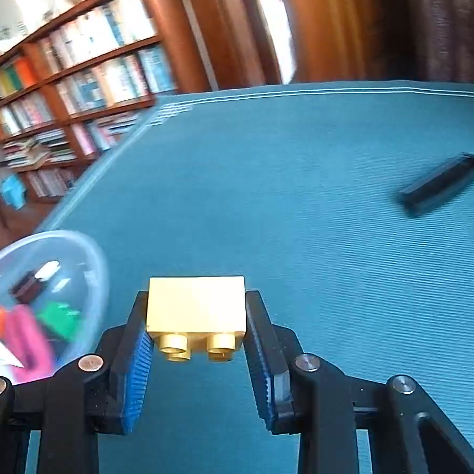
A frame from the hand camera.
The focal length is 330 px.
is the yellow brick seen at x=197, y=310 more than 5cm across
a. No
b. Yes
a
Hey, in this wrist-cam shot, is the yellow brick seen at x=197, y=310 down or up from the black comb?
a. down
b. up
a
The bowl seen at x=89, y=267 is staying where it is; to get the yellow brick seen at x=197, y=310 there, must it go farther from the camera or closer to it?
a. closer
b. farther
b
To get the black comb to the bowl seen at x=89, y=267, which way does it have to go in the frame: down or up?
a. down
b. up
a
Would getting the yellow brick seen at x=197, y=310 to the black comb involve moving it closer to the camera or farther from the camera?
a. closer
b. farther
b
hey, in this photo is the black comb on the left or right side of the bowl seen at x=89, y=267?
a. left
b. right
b
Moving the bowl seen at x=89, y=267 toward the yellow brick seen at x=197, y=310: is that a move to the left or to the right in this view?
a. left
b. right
b
